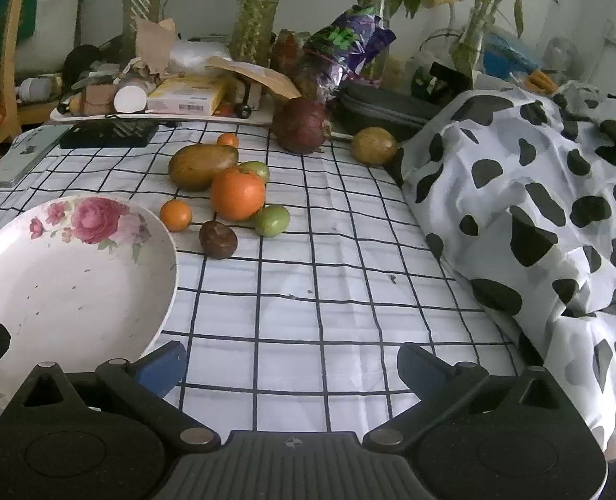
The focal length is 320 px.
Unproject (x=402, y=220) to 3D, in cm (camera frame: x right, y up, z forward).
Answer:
(11.0, 3.6, 36.5)

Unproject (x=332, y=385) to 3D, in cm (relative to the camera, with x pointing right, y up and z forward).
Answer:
(1.8, -9.2, 20.6)

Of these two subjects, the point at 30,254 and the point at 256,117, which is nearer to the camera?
the point at 30,254

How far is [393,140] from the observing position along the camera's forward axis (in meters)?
0.425

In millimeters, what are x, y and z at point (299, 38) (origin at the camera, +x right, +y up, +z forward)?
(-17, 596, 763)

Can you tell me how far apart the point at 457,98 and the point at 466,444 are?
18.60 inches

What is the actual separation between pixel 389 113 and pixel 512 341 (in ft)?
1.131

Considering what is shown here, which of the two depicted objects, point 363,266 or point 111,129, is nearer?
point 363,266

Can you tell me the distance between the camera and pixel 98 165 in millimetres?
332

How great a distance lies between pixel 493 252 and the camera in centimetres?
29.1

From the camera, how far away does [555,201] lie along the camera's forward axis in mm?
337

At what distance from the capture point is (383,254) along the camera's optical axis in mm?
315

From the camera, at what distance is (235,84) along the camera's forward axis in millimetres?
488

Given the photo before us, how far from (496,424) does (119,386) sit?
0.090 m

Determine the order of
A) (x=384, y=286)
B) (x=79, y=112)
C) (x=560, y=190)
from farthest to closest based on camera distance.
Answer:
(x=79, y=112) > (x=560, y=190) > (x=384, y=286)

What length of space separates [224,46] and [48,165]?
1.371 feet

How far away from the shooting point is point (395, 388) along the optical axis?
212mm

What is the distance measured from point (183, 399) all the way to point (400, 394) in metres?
0.150

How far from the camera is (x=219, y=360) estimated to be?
7.98 inches

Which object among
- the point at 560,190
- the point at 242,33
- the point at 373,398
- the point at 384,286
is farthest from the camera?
the point at 242,33

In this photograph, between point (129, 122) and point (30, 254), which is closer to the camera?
point (30, 254)

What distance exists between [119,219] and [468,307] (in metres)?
0.336

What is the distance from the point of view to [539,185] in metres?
0.346
